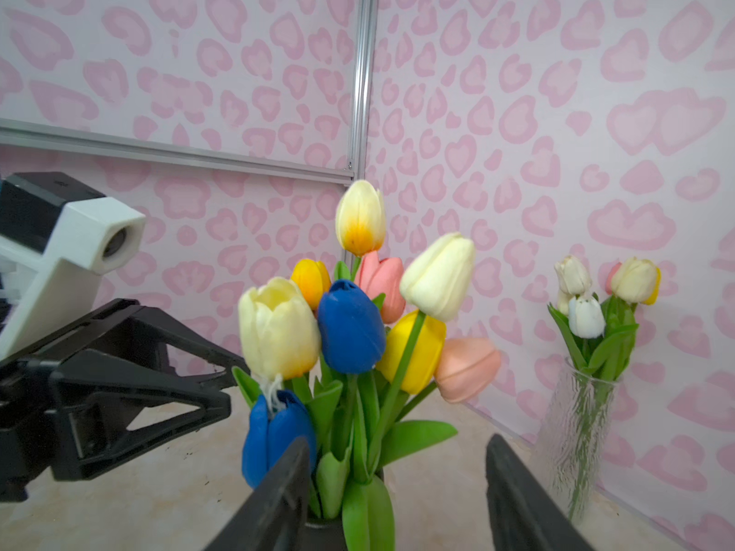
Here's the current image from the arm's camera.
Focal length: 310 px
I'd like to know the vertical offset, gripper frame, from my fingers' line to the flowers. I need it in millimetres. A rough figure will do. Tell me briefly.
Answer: Jog 4 millimeters up.
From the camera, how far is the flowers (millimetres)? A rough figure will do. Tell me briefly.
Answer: It's roughly 142 millimeters from the lens.
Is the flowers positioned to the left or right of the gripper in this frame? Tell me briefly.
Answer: Going by the photo, left.
